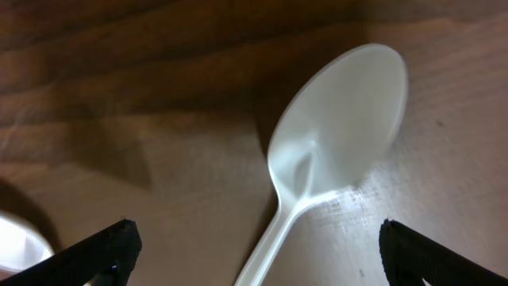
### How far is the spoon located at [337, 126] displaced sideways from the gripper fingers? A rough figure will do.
right: 0.03 m

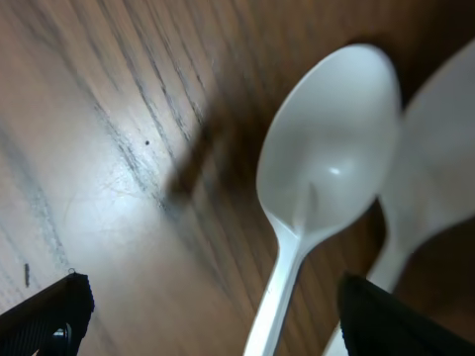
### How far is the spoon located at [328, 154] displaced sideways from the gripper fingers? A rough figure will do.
right: 0.04 m

